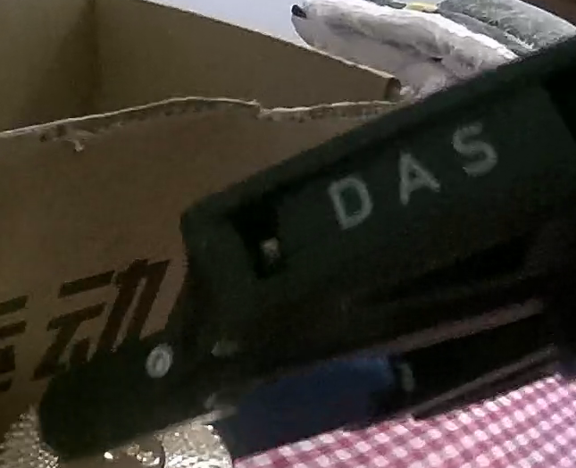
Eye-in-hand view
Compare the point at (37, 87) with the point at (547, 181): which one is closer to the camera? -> the point at (547, 181)
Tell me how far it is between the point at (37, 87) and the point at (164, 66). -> 8.5 centimeters
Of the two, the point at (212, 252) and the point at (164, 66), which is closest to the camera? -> the point at (212, 252)
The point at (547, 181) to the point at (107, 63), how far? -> 32.7 centimeters
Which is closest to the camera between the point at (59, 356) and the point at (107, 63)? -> the point at (59, 356)
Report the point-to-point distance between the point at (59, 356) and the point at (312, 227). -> 11.2 centimeters
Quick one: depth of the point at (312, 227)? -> 8.5 centimeters
